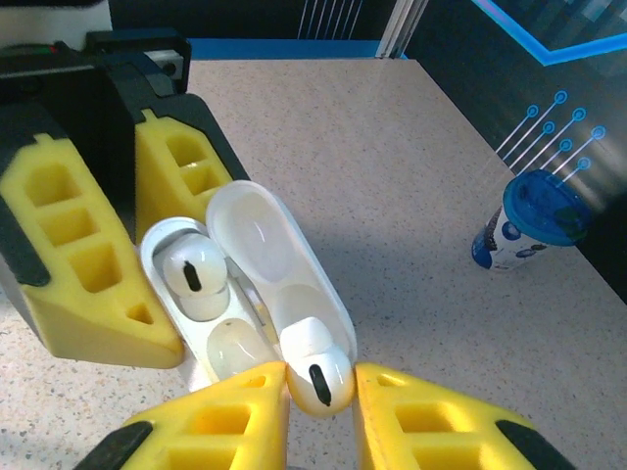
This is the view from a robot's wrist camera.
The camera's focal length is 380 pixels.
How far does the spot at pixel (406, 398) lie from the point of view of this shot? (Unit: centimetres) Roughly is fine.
7 cm
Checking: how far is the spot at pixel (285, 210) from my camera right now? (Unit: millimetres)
102 mm
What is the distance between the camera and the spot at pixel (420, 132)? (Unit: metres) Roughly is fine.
0.62 m
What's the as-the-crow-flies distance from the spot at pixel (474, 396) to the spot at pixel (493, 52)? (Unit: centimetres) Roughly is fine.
53 cm
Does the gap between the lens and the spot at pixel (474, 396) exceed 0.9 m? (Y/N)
N
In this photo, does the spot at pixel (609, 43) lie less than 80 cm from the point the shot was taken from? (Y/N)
Y
